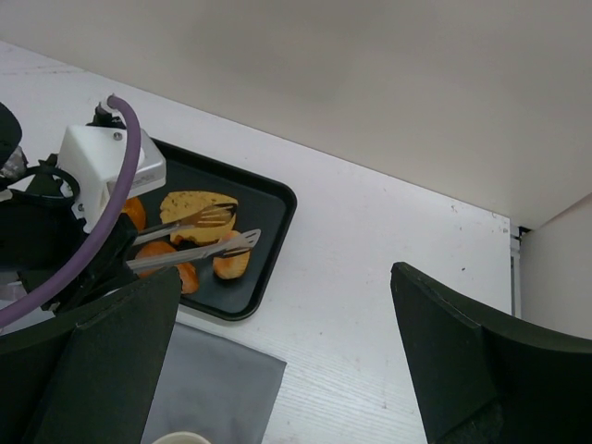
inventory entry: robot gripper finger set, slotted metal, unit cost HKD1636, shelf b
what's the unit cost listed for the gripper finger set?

HKD1636

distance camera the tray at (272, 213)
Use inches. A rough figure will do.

About 23 inches.

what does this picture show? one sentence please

a robot gripper with slotted metal fingers is reaching over a dark tray holding orange and yellow food-like items on a white table.

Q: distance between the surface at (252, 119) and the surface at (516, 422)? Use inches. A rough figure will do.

approx 26 inches

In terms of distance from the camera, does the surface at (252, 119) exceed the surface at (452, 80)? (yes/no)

Yes

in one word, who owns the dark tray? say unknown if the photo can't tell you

unknown

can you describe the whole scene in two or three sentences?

a white table stands against a plain pale wall, with a dark tray of orange and yellow food-like items on the left. another robot arm with slotted metal fingers and a purple tube reaches over the tray, and a grey mat lies nearby. two dark gripper fingers show at the bottom of the view.

